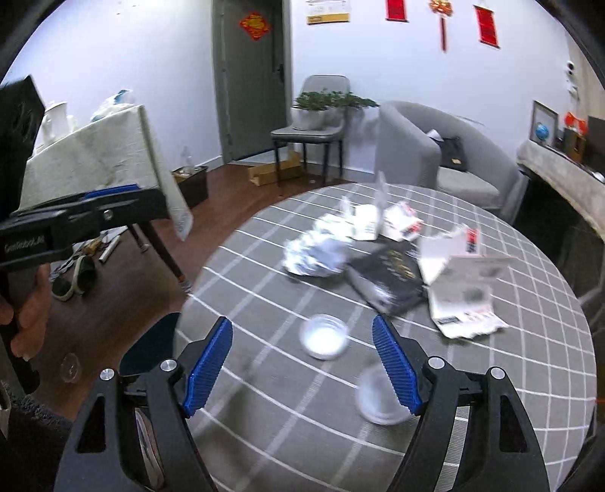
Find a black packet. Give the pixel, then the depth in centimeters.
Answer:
(393,280), 17.0 centimeters

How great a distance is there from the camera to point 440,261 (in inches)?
7.10

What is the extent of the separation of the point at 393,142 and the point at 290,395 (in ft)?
3.394

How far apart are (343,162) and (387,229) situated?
1568 mm

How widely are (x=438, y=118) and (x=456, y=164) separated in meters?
0.334

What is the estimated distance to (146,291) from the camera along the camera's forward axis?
86.5cm

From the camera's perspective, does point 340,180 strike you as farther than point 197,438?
Yes

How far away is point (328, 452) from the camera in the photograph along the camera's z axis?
0.092 metres

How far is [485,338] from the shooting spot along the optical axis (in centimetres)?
13.6

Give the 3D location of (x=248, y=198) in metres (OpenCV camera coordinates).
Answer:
(-0.357, -0.379, 1.502)

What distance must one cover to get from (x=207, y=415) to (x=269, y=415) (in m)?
0.038

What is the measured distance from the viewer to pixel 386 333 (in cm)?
9.5

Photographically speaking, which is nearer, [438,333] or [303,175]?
[438,333]

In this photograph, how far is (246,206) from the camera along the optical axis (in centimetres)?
141.9

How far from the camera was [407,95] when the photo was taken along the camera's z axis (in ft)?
3.678

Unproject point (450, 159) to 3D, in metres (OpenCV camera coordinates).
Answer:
(0.820, -0.530, 1.007)

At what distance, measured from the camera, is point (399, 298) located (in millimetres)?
157

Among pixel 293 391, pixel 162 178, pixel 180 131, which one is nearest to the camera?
pixel 293 391
